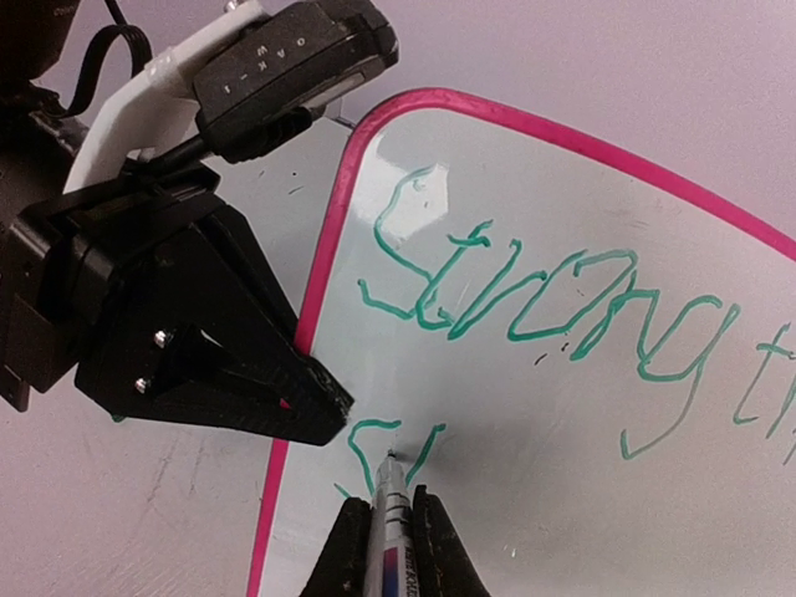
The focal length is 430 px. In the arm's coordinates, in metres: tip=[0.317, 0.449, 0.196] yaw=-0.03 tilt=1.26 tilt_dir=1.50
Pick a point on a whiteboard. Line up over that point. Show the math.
Whiteboard: at (549, 320)
Spot straight below the gripper: (398, 514)
Error right in the picture ~ 0.042 m
Error up in the picture ~ 0.049 m
Picture right, in the arm's axes = (cos(yaw), sin(yaw)) = (cos(-0.03), sin(-0.03)) = (1.000, -0.030)
Picture up, in the arm's axes = (-sin(yaw), cos(yaw)) = (0.030, 1.000)
Move = error right * picture right + error up * picture up = 0.042 * (1.000, -0.030) + 0.049 * (0.030, 1.000) = (0.043, 0.048) m
Target = tip + move = (0.317, 0.449) + (0.043, 0.048) = (0.360, 0.497) m
Length of the move = sqrt(0.043**2 + 0.048**2) = 0.064 m
Lined up already (within 0.02 m)? 0.064 >= 0.02, so no
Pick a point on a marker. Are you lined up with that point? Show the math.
Marker: at (391, 575)
Spot straight below the gripper: (398, 514)
Error right in the picture ~ -0.005 m
Error up in the picture ~ -0.019 m
Picture right, in the arm's axes = (cos(yaw), sin(yaw)) = (cos(-0.03), sin(-0.03)) = (1.000, -0.030)
Picture up, in the arm's axes = (-sin(yaw), cos(yaw)) = (0.030, 1.000)
Move = error right * picture right + error up * picture up = -0.005 * (1.000, -0.030) + (-0.019) * (0.030, 1.000) = (-0.006, -0.019) m
Target = tip + move = (0.317, 0.449) + (-0.006, -0.019) = (0.311, 0.430) m
Length of the move = sqrt((-0.006)**2 + (-0.019)**2) = 0.01992 m
Lined up (within 0.02 m)? 0.01992 < 0.02, so yes
